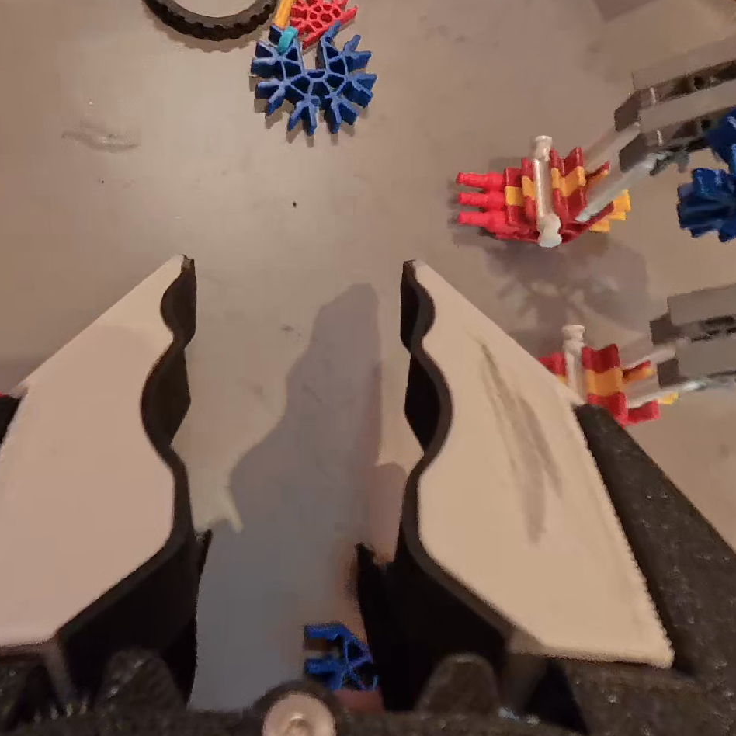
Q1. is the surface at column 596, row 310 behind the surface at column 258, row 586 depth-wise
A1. Yes.

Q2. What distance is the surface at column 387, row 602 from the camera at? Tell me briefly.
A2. About 16.2 centimetres.

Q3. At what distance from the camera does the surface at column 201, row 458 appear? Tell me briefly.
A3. The depth is 15.9 centimetres.

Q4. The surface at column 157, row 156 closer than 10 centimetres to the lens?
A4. No.

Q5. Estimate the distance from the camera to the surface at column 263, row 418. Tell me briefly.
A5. Around 16.5 centimetres.

